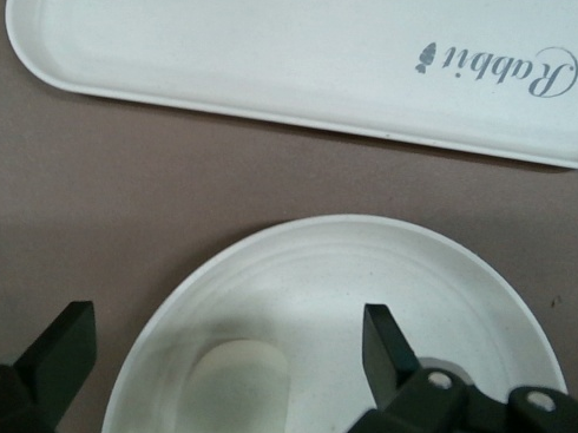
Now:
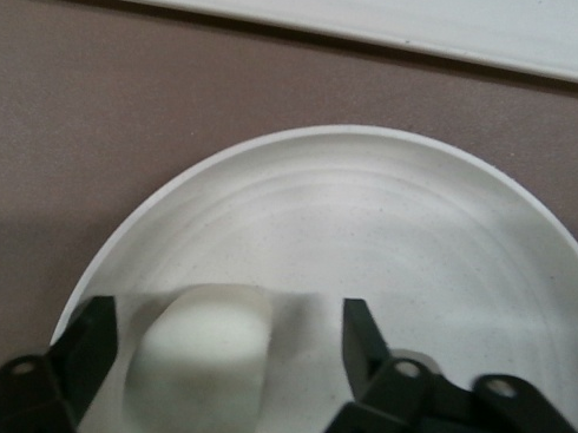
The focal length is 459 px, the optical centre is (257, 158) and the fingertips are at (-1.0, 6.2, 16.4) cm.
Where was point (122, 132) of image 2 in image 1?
[152, 212]
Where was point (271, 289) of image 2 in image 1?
[283, 341]
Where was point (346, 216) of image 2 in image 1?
[343, 279]
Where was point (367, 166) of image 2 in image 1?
[360, 241]
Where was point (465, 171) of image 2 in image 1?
[439, 247]
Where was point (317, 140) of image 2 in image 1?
[322, 226]
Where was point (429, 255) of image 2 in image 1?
[410, 309]
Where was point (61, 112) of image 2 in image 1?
[100, 196]
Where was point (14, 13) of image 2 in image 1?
[56, 113]
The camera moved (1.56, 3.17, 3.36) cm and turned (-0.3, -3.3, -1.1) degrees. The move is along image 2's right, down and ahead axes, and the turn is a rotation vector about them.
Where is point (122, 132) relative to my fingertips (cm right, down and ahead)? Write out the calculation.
In image 1: (152, 212)
Lens distortion: small
Corrected for the turn = (152, 212) rotated by (0.3, 3.3, 1.1) degrees = (179, 207)
Shift in y = 207 − 132 = 75 px
Pixels from centre = 207 − 158 = 49 px
Depth = (focal length × move down − pixels from centre × move ahead) ÷ shift = (459 × 3.17 − 49 × 3.36) ÷ 75 = (1455.03 − 164.64) ÷ 75 = 1290.39 ÷ 75 = 17.2 cm
Right of the camera = (x − centre x) × depth ÷ focal length = (122 − 257) × 17.2 ÷ 459 = -5.1 cm
Down from the camera = (y − centre y) × depth ÷ focal length = (132 − 158) × 17.2 ÷ 459 = -1.0 cm
Offset = (right, down, depth) − fingertips = (-5.1, -1.0, 17.2) − (-1.0, 6.2, 16.4) = (-4.1, -7.2, 0.8) cm
If I closed now, would that point be between the fingertips? no
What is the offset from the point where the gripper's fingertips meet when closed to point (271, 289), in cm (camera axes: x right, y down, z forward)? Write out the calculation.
In image 1: (283, 341)
Lens distortion: small
Corrected for the turn = (283, 341) rotated by (0.3, 3.3, 1.1) degrees = (306, 340)
Shift in y = 340 − 289 = 51 px
Pixels from centre = 340 − 158 = 182 px
Depth = (focal length × move down − pixels from centre × move ahead) ÷ shift = (459 × 3.17 − 182 × 3.36) ÷ 51 = (1455.03 − 611.52) ÷ 51 = 843.51 ÷ 51 = 16.5 cm
Right of the camera = (x − centre x) × depth ÷ focal length = (271 − 257) × 16.5 ÷ 459 = 0.5 cm
Down from the camera = (y − centre y) × depth ÷ focal length = (289 − 158) × 16.5 ÷ 459 = 4.7 cm
Offset = (right, down, depth) − fingertips = (0.5, 4.7, 16.5) − (-1.0, 6.2, 16.4) = (1.5, -1.5, 0.1) cm
If I closed now, would that point be between the fingertips? maybe
